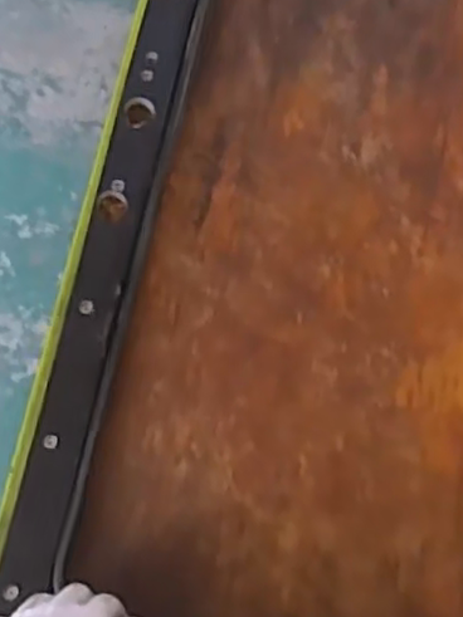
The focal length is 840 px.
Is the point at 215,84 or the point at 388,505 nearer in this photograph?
the point at 388,505

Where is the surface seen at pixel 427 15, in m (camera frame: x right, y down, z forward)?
(0.191, -0.290, 0.870)

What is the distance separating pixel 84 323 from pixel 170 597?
0.764 ft

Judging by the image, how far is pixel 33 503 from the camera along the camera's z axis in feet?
2.137

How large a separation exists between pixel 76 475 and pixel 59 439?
3.3 centimetres

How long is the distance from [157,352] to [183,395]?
0.042 meters

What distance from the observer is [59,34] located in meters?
1.689

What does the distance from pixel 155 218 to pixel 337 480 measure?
27.6cm

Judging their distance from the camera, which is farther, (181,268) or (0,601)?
(181,268)

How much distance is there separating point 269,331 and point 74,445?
196 millimetres

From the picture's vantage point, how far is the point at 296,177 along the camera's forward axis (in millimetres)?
796

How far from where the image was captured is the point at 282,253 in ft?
2.521

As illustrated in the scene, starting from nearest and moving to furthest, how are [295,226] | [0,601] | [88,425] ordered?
[0,601] → [88,425] → [295,226]

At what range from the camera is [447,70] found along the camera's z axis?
2.794 feet

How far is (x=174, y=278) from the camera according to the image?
0.741 m

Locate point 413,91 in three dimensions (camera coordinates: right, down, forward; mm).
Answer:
(172, -208, 838)

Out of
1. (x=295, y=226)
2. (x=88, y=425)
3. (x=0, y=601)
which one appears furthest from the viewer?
(x=295, y=226)

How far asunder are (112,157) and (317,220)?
0.641 feet

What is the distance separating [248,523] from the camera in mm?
677

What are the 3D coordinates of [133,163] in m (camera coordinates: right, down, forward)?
(-0.089, -0.131, 0.765)

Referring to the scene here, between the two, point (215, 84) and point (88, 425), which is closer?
point (88, 425)

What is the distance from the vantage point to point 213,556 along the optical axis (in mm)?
661

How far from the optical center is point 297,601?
658 mm
